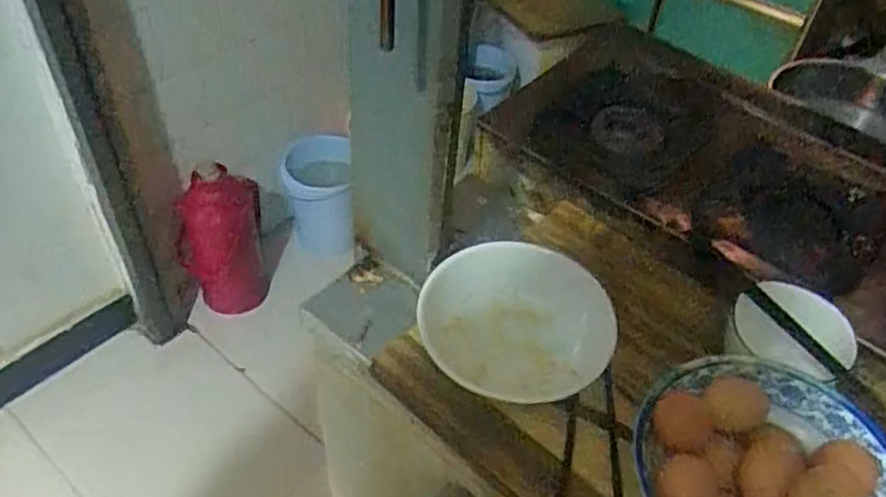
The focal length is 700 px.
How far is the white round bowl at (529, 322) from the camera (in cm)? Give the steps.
Endpoints: (415, 320), (617, 320)
True size ≈ 18.0 cm
Size in pixels = 617 - 415 = 202 px
Distance from the camera = focal length · true size / size in pixels = 700 · 18.0 / 202 = 62.4 cm
